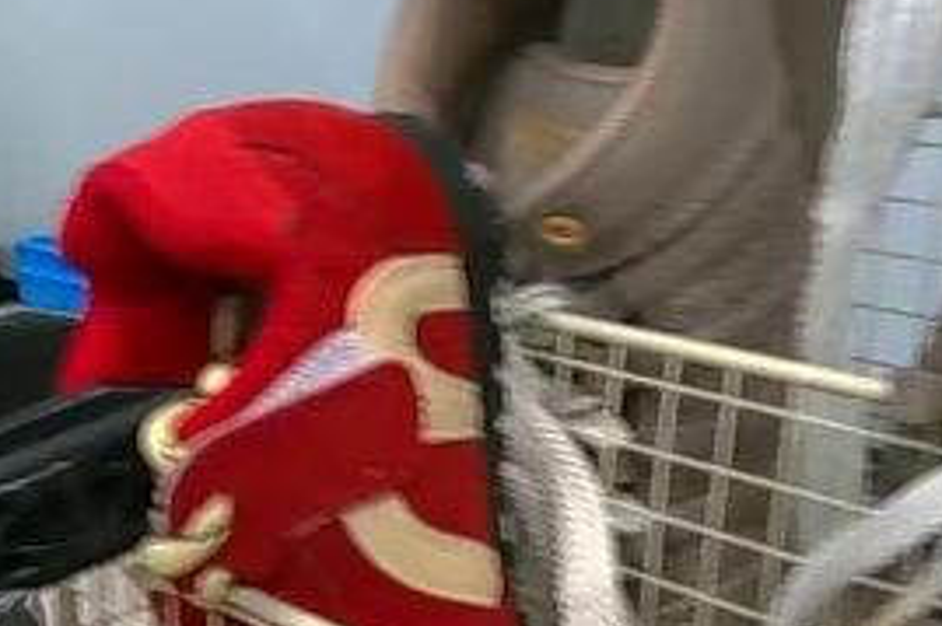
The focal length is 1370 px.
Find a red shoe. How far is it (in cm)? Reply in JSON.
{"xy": [327, 466], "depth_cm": 22.3}
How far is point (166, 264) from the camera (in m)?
0.24
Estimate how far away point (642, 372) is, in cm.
25.7
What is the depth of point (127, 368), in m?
0.24
